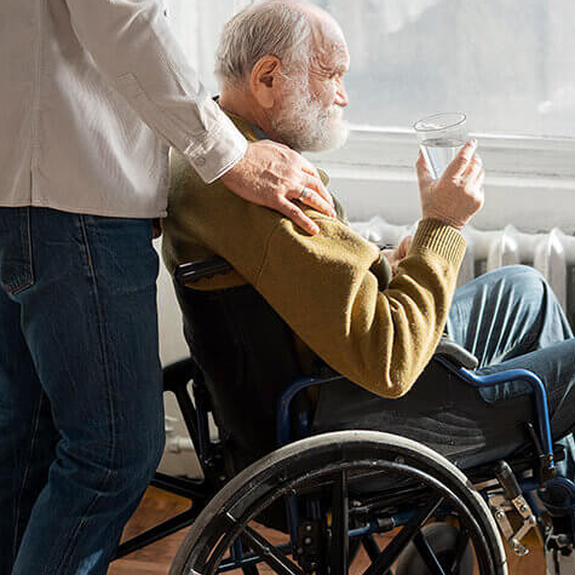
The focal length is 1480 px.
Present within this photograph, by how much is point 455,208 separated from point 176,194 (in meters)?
0.38

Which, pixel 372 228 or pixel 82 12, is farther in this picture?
pixel 372 228

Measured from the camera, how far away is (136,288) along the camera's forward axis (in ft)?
6.39

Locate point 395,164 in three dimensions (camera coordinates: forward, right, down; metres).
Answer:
(3.12, 0.23, -0.26)

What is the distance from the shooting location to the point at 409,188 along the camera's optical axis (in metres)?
3.04

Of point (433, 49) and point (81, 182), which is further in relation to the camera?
point (433, 49)

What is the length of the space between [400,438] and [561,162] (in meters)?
1.29

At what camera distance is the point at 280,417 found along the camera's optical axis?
1929 mm

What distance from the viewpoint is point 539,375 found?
2087 mm

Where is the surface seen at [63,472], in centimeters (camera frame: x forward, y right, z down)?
(197, -29, 24)

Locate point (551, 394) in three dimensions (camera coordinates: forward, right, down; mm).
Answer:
(2091, 373, 151)

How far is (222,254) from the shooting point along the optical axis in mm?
1914

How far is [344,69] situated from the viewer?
82.6 inches

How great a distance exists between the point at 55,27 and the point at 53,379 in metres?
0.45

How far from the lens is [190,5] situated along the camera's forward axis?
10.1 ft

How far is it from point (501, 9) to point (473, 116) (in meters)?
0.23

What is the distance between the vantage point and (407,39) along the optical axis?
121 inches

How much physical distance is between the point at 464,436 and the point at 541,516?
17cm

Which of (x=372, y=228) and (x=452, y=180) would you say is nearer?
(x=452, y=180)

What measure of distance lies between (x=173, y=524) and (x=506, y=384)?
0.55 metres

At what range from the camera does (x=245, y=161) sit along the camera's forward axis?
74.1 inches
